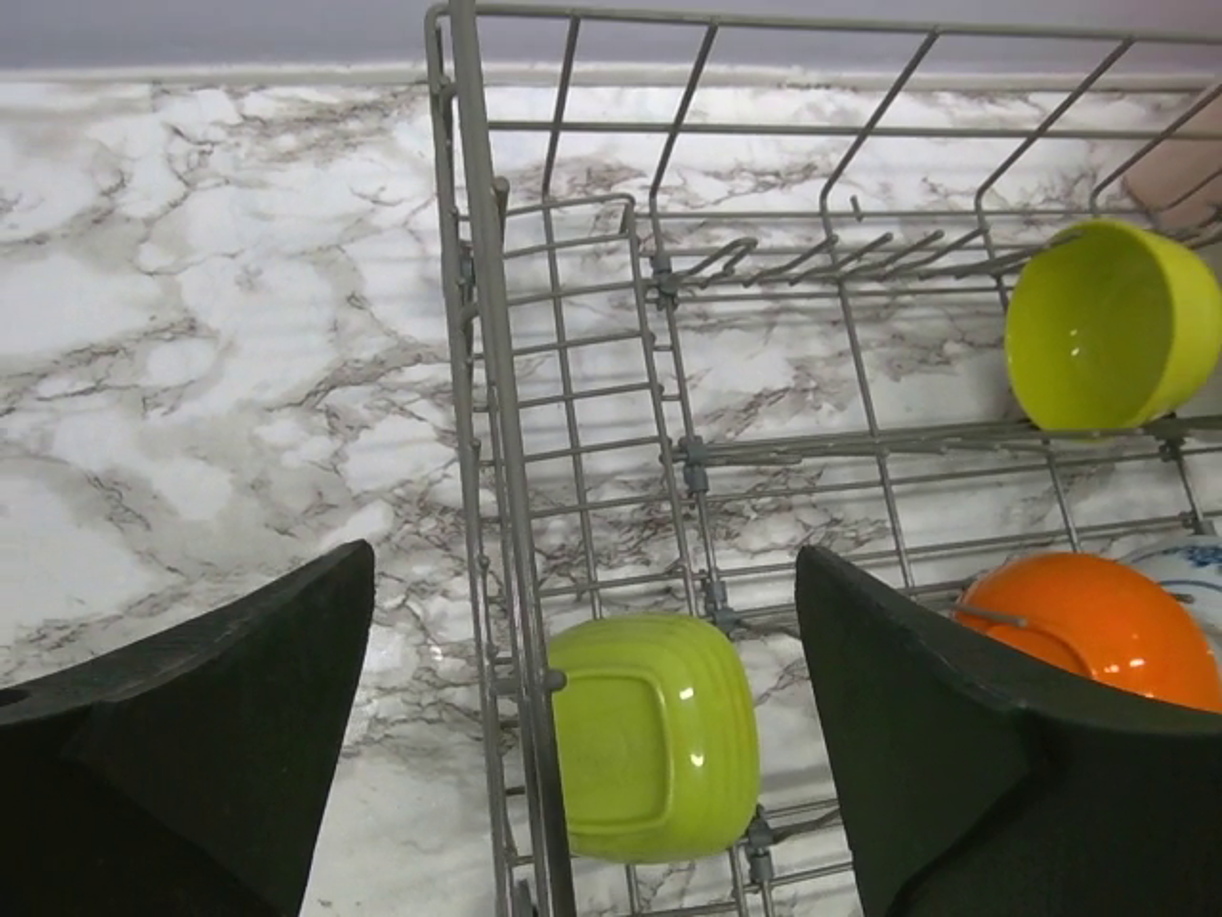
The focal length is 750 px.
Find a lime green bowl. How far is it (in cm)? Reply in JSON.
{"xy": [650, 736], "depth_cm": 27.8}
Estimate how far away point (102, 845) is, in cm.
7.1
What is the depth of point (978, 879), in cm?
7.5
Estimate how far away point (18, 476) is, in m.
0.372
